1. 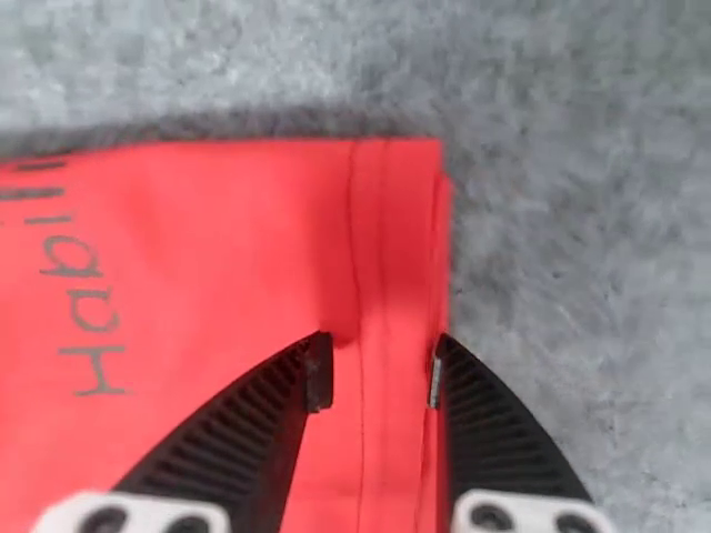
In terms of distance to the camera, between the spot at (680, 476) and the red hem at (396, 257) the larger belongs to the spot at (680, 476).
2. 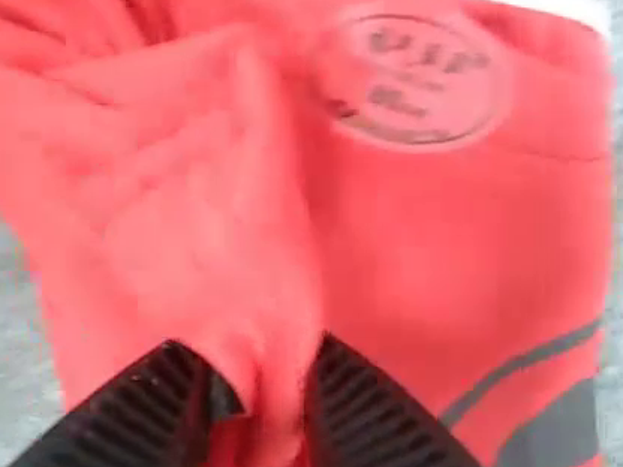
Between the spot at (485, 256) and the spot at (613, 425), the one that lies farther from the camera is the spot at (613, 425).
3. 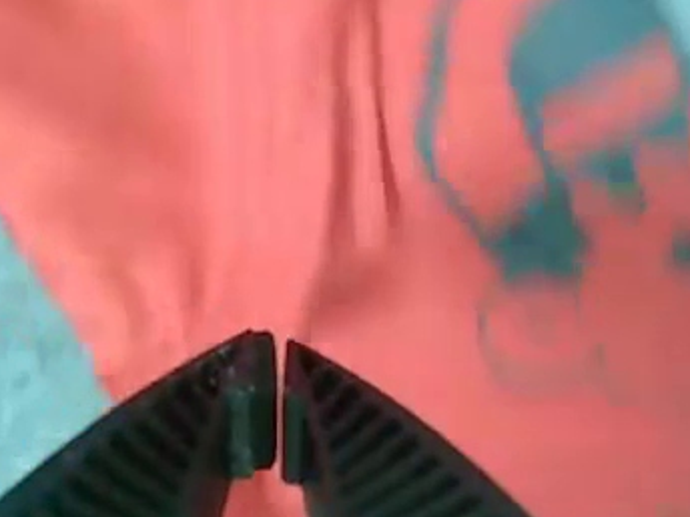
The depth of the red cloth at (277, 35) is 16.5cm.
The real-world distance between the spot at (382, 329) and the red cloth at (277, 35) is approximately 6.5cm.
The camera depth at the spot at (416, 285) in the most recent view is 18.8cm.
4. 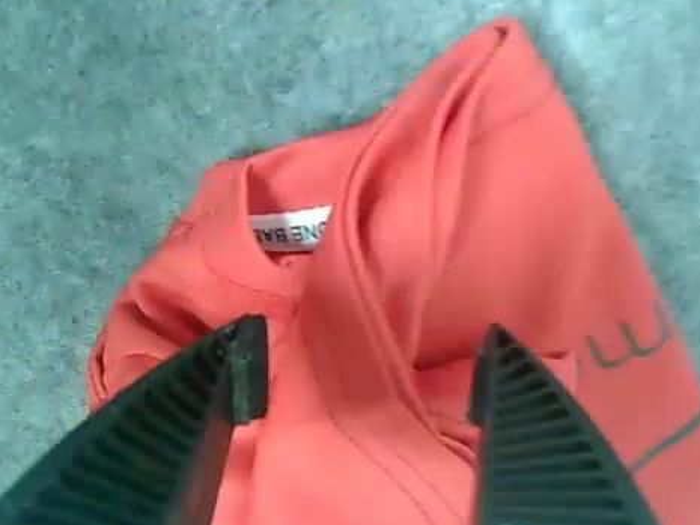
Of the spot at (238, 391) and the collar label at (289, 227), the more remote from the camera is the collar label at (289, 227).
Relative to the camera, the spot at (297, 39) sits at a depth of 15.2cm.
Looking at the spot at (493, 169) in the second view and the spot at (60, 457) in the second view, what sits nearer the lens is the spot at (60, 457) in the second view.
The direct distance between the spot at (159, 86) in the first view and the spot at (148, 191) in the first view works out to 2.3cm.
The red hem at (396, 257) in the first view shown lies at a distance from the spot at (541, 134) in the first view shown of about 4.2cm.
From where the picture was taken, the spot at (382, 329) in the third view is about 19.2cm away.
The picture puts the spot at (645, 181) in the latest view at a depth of 17.2cm.
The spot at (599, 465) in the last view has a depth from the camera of 9.5cm.
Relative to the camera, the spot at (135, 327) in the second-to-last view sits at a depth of 18.9cm.
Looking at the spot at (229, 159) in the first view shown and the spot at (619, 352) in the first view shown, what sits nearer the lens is the spot at (229, 159) in the first view shown.
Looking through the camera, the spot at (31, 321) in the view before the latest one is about 19.7cm away.
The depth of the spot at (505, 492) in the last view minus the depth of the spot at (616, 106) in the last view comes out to -7.5cm.
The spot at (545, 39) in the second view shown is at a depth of 13.9cm.
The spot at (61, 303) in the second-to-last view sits 19.1cm from the camera.
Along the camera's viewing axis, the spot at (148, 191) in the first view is 11.0cm out.
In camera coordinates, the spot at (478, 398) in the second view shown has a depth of 15.7cm.
